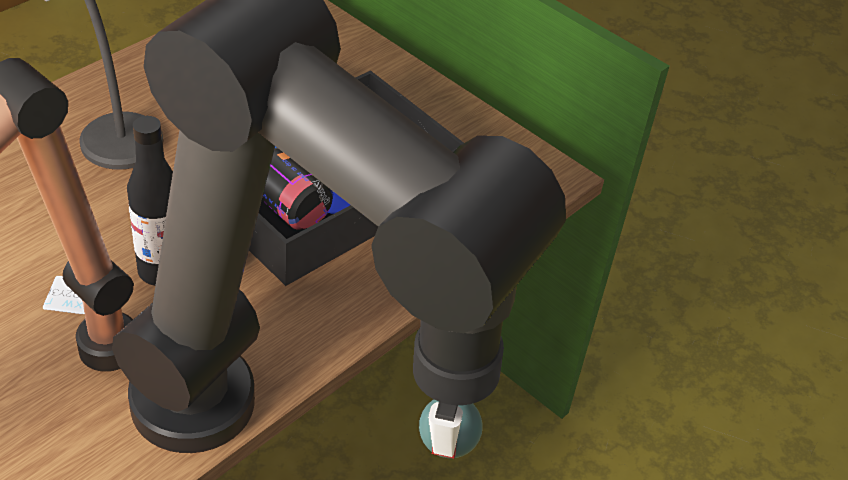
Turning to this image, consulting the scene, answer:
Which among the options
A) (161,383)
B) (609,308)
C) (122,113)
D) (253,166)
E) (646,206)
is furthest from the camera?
(646,206)

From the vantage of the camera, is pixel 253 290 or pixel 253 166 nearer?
pixel 253 166

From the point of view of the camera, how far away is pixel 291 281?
144.4 cm

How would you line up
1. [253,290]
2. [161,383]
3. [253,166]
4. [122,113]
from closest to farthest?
[253,166], [161,383], [253,290], [122,113]

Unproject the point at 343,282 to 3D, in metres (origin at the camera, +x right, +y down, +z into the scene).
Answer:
(-0.100, 0.053, 1.454)

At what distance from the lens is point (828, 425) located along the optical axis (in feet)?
7.010

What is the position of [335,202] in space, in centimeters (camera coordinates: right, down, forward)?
(-11.7, -5.0, 154.4)

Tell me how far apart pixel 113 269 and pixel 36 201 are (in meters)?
0.320

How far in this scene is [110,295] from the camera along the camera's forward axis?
1248 millimetres

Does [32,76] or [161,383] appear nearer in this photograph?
[32,76]

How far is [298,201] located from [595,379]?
3.067 feet

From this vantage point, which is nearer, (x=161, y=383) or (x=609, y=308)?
(x=161, y=383)

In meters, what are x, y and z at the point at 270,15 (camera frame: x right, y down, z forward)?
(-0.115, -0.168, 0.873)

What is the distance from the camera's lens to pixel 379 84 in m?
1.628

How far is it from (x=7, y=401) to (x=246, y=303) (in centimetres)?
30.3

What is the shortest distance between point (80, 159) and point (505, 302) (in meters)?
0.868

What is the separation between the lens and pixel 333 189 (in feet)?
2.891

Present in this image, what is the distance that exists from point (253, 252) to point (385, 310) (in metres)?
0.187

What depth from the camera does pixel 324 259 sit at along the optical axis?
1.466 meters

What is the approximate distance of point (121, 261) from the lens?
4.747 ft

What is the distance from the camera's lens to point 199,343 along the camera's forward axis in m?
1.163

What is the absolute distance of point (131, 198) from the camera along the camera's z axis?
133.2cm

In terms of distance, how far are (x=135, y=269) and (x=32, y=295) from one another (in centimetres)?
12.4
